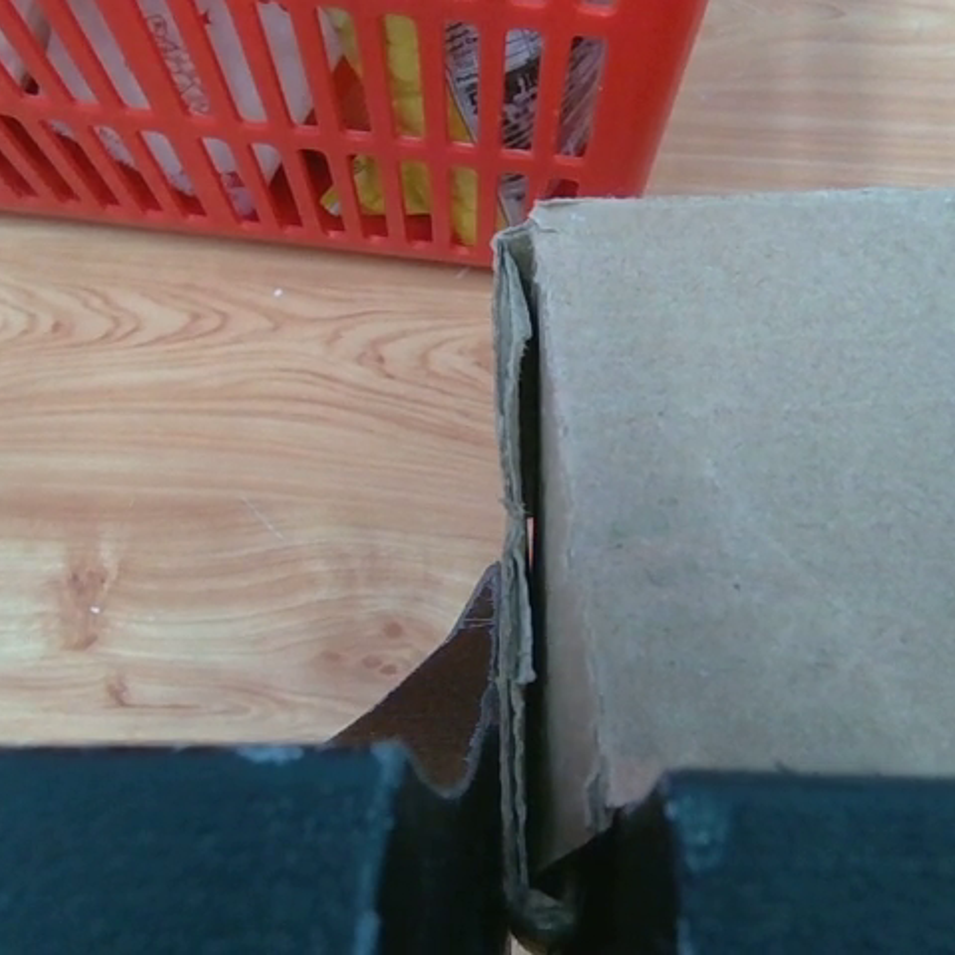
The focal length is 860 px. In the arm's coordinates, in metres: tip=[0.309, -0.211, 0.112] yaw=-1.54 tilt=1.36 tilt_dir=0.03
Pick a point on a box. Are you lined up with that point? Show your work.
Box: pixel (936, 438)
Going straight down, the gripper lands at: (536, 586)
Error right in the picture ~ 0.037 m
Error up in the picture ~ -0.011 m, ignoring height (the point only appears above the landing spot because of the viewpoint)
Picture right, in the arm's axes = (cos(yaw), sin(yaw)) = (cos(-1.54), sin(-1.54)) = (0.031, -1.000)
Picture up, in the arm's axes = (-sin(yaw), cos(yaw)) = (1.000, 0.031)
Move = error right * picture right + error up * picture up = 0.037 * (0.031, -1.000) + (-0.011) * (1.000, 0.031) = (-0.010, -0.037) m
Target = tip + move = (0.309, -0.211) + (-0.010, -0.037) = (0.299, -0.248) m
Distance to move = sqrt((-0.010)**2 + (-0.037)**2) = 0.038 m
Lined up (within 0.02 m)? 0.038 >= 0.02, so no
